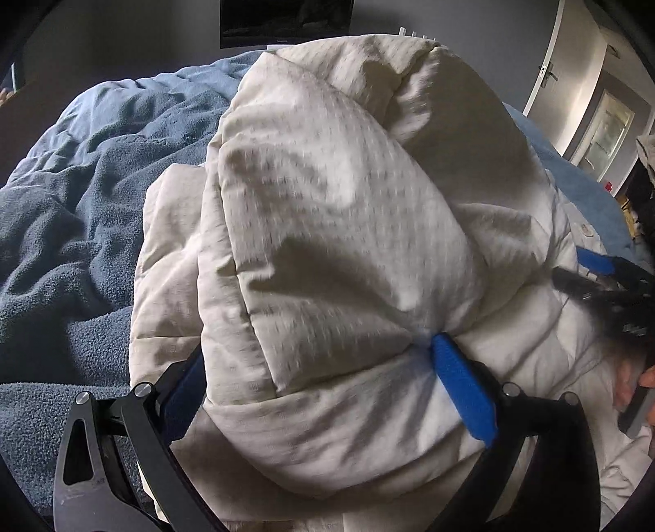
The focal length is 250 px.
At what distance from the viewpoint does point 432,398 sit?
0.289 feet

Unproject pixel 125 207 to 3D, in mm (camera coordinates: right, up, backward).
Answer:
(-191, 59, -178)

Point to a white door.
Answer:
[549, 61]

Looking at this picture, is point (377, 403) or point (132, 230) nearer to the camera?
point (377, 403)

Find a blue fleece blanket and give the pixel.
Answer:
[82, 213]

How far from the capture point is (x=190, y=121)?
25.9cm

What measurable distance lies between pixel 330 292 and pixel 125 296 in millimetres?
157

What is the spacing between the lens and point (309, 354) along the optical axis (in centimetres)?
7.8

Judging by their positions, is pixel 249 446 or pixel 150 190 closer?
pixel 249 446

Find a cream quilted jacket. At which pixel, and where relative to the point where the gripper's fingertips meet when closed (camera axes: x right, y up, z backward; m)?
(327, 228), offset (0.000, 0.049, 0.040)

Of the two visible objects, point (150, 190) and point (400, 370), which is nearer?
point (400, 370)

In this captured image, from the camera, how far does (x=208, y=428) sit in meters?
0.08

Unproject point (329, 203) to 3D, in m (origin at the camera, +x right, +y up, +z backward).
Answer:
(0.001, 0.024, -0.090)

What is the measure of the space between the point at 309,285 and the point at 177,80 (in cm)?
56.4

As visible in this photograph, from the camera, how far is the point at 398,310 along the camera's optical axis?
94 millimetres

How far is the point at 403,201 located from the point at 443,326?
0.177 ft

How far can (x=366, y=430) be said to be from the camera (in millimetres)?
78

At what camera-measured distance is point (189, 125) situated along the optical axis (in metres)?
0.26

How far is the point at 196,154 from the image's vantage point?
0.23 m

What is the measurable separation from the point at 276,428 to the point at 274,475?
0.03 metres
